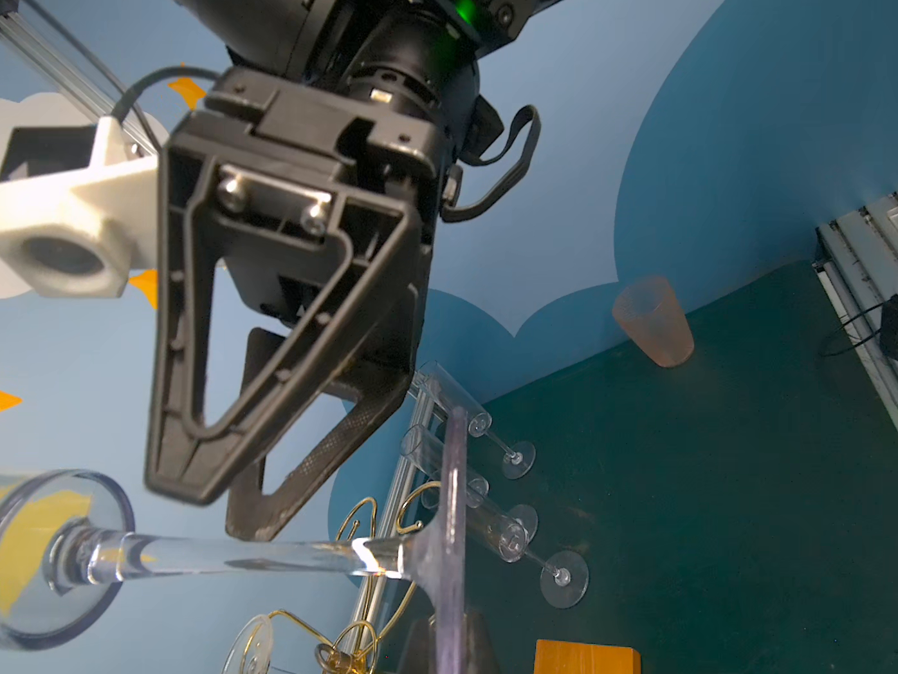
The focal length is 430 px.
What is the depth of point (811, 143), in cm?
53.1
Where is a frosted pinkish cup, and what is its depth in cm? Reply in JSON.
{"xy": [653, 324], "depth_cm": 59.7}
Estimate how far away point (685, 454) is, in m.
0.549
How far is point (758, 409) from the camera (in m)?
0.520
